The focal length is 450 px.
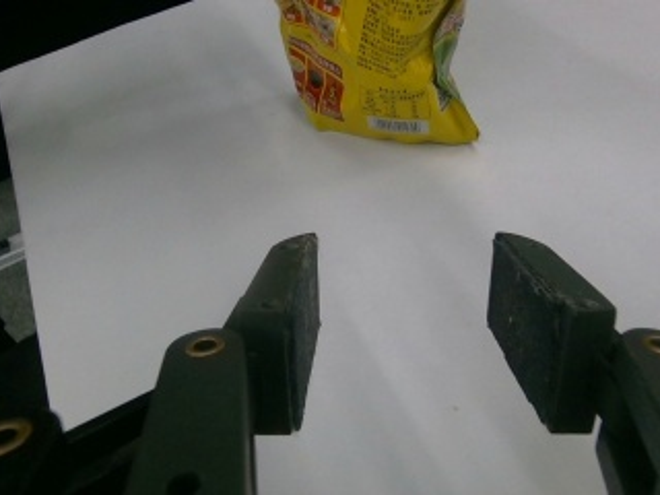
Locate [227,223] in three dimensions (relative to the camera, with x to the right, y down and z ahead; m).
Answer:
(-0.054, -0.013, 0.249)

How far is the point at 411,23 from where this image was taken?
0.613 feet

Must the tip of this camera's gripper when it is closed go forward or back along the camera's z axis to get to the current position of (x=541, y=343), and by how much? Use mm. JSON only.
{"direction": "back", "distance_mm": 36}

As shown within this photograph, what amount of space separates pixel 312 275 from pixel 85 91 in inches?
12.71

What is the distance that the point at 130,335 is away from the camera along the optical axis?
22.0 centimetres

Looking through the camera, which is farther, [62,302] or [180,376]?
[62,302]

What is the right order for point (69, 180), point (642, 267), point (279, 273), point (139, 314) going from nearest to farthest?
point (279, 273) → point (642, 267) → point (139, 314) → point (69, 180)

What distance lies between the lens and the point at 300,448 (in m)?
0.17

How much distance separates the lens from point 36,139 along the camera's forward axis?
324mm

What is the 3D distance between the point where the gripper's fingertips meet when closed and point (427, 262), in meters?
0.10

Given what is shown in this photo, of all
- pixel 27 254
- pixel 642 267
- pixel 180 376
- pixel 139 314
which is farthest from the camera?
pixel 27 254

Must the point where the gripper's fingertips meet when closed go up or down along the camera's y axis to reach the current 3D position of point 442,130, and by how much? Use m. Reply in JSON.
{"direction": "up", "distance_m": 0.069}

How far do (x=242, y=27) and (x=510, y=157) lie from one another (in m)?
0.24

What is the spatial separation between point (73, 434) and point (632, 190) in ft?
0.81

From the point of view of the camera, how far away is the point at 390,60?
20.3 centimetres

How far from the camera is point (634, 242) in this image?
0.20 meters

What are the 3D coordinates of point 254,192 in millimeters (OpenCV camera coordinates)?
(-42, -31, 259)

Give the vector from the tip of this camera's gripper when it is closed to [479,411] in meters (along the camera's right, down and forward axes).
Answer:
(0.039, 0.057, 0.057)

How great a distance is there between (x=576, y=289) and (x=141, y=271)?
0.22 m

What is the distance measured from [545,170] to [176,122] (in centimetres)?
23.4

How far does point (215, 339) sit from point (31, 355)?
275mm

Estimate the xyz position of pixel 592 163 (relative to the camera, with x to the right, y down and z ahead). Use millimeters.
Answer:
(141, -45, 228)

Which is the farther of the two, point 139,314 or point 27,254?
point 27,254

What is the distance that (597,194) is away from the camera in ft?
0.71

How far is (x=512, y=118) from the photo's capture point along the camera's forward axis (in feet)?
0.84

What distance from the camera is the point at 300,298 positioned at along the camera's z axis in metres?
0.08

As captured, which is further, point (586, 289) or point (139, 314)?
point (139, 314)
